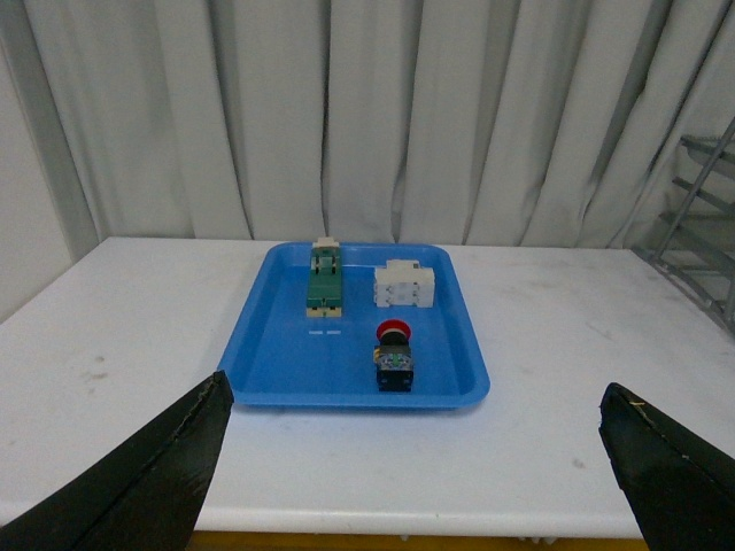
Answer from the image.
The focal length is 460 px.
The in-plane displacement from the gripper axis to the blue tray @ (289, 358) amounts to 0.094 m to the left and 0.259 m down.
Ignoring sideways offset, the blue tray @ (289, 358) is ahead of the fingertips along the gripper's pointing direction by 0.321 m.
